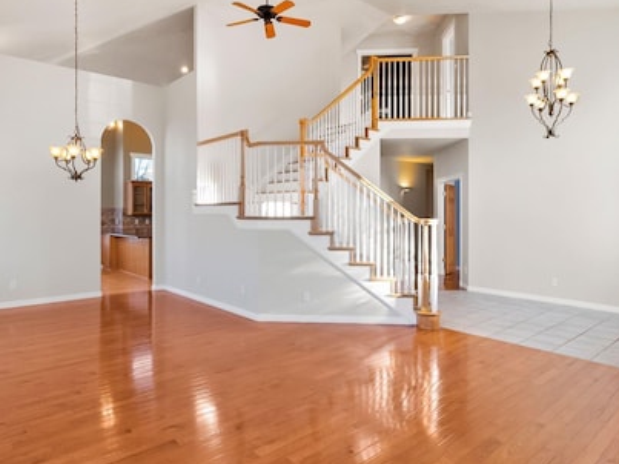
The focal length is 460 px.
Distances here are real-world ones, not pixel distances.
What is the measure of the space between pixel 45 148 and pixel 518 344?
275 inches

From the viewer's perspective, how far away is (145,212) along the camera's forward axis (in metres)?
11.6

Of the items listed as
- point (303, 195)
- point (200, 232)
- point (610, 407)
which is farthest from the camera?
point (200, 232)

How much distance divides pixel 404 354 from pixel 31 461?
3215 millimetres

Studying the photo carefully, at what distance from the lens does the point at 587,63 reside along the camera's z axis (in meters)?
6.97

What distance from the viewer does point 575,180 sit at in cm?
710

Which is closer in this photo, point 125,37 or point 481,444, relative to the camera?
point 481,444

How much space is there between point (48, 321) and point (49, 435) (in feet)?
11.2

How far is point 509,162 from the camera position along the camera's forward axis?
7604mm

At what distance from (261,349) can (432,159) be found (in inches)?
295

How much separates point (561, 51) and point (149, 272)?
8.33 metres

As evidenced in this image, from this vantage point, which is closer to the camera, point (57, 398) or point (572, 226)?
point (57, 398)

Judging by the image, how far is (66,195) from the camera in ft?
23.3

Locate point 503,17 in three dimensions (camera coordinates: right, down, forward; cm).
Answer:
(320, -356, 759)

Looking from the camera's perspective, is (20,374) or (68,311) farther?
(68,311)

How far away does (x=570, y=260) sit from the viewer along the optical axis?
7.16 meters

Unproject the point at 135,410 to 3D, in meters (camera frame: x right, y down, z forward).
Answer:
(-1.23, 1.26, 3.22)

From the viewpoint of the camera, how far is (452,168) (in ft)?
28.4

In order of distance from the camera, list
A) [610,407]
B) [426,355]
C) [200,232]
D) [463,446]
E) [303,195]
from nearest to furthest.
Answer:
[463,446], [610,407], [426,355], [303,195], [200,232]

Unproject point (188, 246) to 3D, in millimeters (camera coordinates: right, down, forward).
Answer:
(-2017, 238, 7511)

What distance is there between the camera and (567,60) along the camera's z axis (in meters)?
7.10

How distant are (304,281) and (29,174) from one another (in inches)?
177

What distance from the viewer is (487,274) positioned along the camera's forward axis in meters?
7.91
